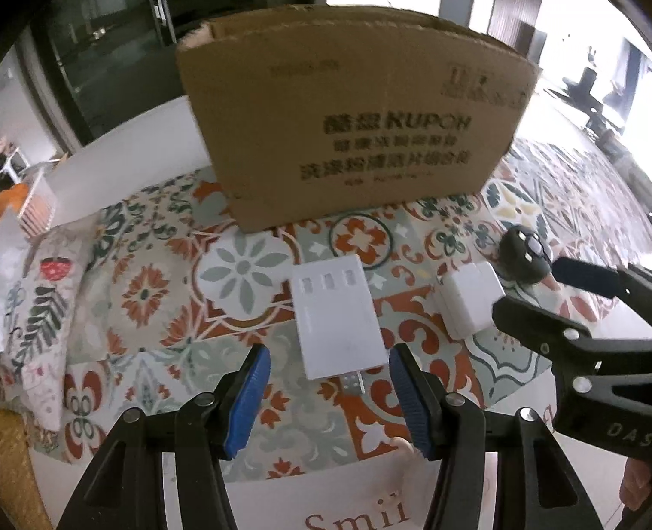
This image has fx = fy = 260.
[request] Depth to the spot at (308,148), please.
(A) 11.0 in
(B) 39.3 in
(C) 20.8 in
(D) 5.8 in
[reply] D
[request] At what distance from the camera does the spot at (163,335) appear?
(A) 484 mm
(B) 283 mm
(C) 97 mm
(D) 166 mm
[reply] D
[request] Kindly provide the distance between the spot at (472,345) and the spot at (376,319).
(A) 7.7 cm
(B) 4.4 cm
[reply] A
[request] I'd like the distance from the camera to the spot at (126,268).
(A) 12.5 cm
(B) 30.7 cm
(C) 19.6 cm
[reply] C
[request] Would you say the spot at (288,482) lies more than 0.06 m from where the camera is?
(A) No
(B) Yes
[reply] B
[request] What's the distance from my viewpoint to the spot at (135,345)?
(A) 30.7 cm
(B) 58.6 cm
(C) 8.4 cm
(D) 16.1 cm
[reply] D
